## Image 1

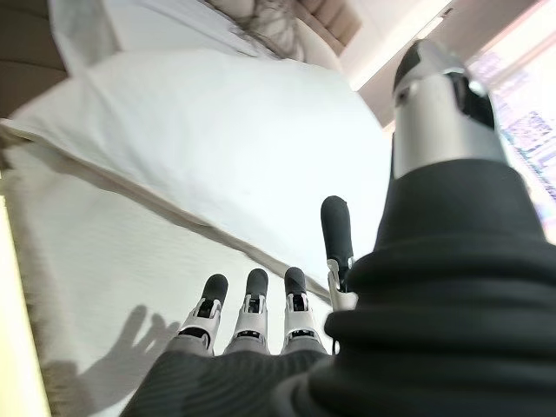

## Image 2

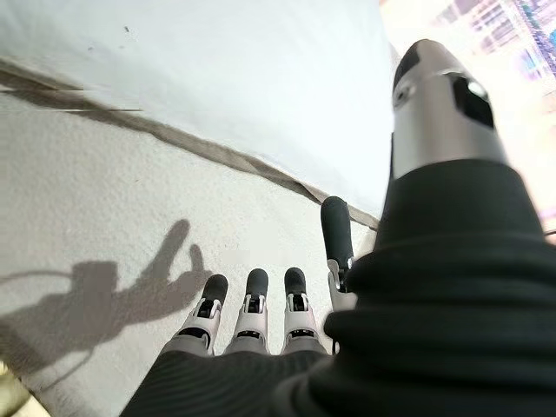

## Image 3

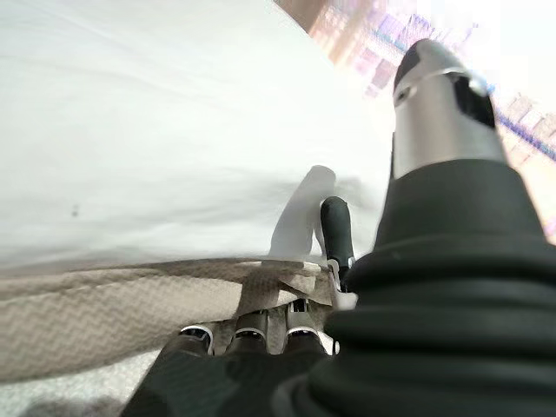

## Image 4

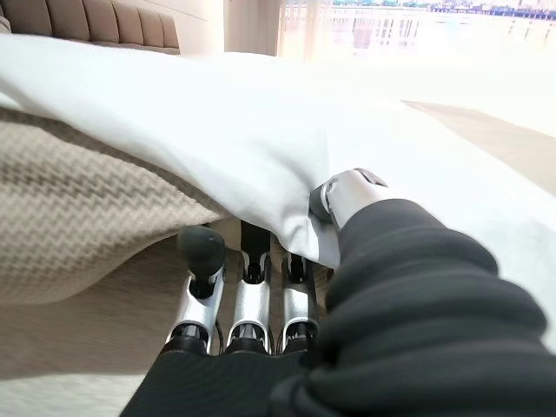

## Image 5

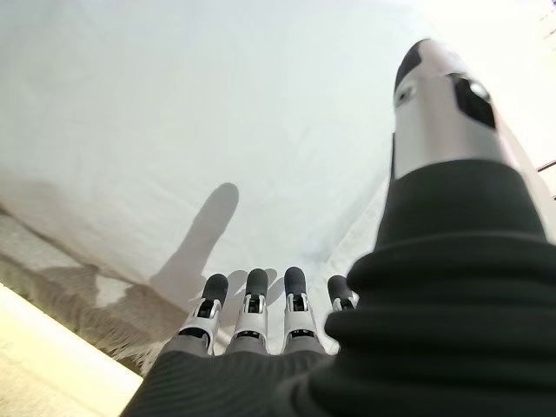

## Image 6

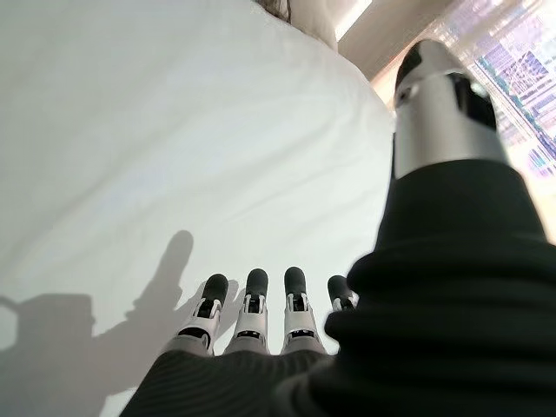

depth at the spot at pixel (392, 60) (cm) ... 261.8
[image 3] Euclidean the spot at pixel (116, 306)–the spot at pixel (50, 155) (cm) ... 7.2
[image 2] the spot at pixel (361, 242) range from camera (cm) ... 44.2
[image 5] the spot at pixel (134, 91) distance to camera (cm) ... 18.2
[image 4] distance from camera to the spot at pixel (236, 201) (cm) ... 11.1
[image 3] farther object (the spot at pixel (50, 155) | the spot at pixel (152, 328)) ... spot at pixel (50, 155)
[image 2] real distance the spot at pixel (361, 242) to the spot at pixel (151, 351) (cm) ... 32.8
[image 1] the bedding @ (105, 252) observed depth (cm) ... 38.0
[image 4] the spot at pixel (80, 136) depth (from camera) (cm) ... 10.8
